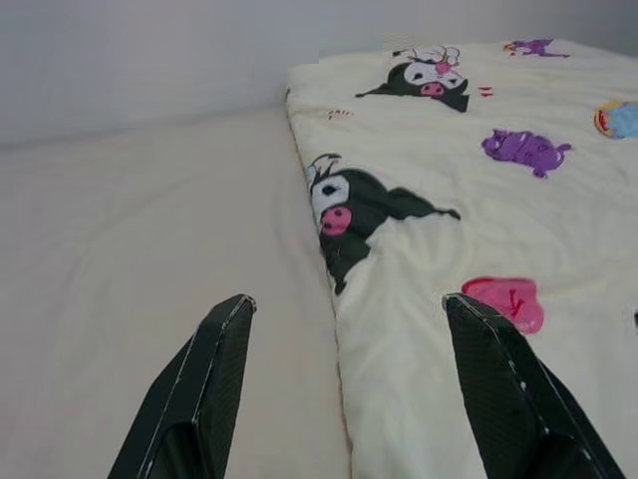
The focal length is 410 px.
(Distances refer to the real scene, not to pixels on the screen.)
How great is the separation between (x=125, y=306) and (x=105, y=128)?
56.2cm

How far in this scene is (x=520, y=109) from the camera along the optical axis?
26.71 inches

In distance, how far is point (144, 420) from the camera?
2.66 inches

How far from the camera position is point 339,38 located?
2.852 ft

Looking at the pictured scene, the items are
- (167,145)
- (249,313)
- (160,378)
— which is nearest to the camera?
(160,378)

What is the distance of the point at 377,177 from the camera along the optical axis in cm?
54.8

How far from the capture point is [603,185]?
1.661 feet

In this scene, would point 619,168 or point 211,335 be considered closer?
point 211,335

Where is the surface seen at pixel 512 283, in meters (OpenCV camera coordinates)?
(0.182, 0.043, 0.385)

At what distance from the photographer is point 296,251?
0.526 meters

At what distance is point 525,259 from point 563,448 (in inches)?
15.32

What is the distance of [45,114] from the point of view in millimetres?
854

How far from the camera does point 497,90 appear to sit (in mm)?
745

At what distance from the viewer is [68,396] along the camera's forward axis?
410 millimetres

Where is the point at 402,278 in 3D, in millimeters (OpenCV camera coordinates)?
(78, 39, 396)

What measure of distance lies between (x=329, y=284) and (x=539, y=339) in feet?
0.734

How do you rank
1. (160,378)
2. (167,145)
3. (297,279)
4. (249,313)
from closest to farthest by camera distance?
(160,378) < (249,313) < (297,279) < (167,145)

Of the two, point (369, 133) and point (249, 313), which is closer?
point (249, 313)

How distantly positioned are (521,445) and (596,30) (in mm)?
1211

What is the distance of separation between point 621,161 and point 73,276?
75.0 centimetres

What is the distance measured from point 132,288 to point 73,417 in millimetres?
166

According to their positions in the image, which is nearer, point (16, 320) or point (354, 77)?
point (16, 320)

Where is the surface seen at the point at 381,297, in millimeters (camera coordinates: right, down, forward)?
(54, 54, 371)
